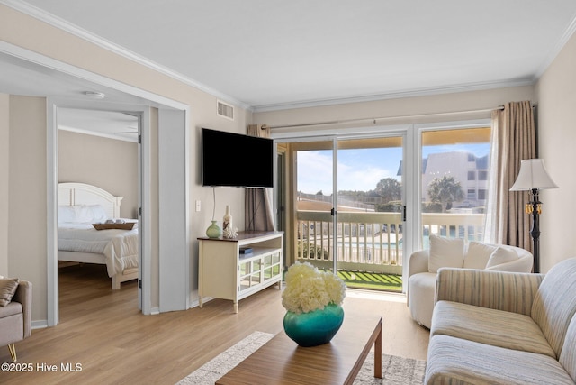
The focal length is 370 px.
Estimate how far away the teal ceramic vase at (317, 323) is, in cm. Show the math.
Opposite edges: (283, 328), (344, 318)
Physical size ≈ 31.7 cm
Apparent size = √((344 − 283)² + (328 − 318)²) = 62 px
Distance = focal length × physical size ÷ apparent size = 370 × 31.7 ÷ 62 = 189.2 cm
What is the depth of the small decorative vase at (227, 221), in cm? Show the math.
Opposite edges: (226, 205), (228, 238)
Physical size ≈ 37.5 cm
Apparent size = √((228 − 226)² + (238 − 205)²) = 33 px
Distance = focal length × physical size ÷ apparent size = 370 × 37.5 ÷ 33 = 420.5 cm
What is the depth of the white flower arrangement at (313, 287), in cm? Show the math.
Opposite edges: (282, 289), (345, 289)
Physical size ≈ 33.4 cm
Apparent size = 345 − 282 = 63 px
Distance = focal length × physical size ÷ apparent size = 370 × 33.4 ÷ 63 = 196.2 cm
